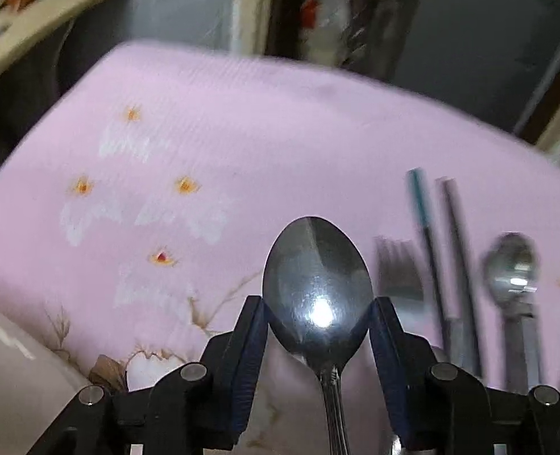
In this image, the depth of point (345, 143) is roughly 0.23 m.
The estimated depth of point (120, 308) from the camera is 0.15 m.
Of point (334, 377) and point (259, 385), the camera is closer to point (334, 377).
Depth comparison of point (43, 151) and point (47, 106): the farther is point (47, 106).
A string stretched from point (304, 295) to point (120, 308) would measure 0.10 m.
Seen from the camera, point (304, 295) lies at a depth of 0.12 m.
